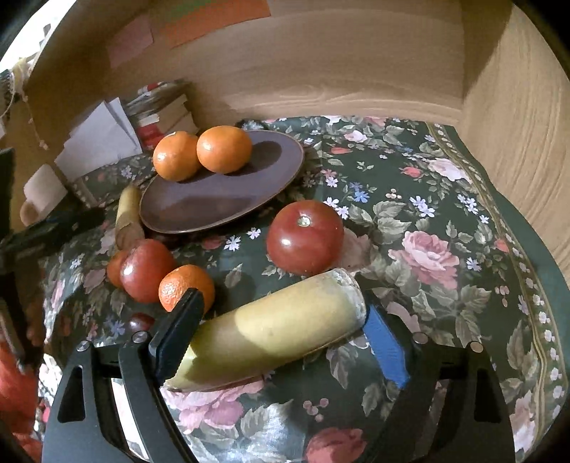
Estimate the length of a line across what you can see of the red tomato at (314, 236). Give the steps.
Real size ≈ 4.7 cm
Edge pixels: (266, 242), (344, 233)
Size in the image = √((344 − 266)² + (242 − 233)²) = 79 px
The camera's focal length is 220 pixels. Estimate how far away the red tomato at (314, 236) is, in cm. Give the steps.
Depth = focal length × real size / size in the image = 220 × 4.7 / 79 = 13.1 cm
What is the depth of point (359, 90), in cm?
28.3
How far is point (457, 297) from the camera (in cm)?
10.1
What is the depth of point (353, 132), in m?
0.293
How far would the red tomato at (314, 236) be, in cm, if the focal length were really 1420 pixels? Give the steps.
Depth = focal length × real size / size in the image = 1420 × 4.7 / 79 = 84.5 cm
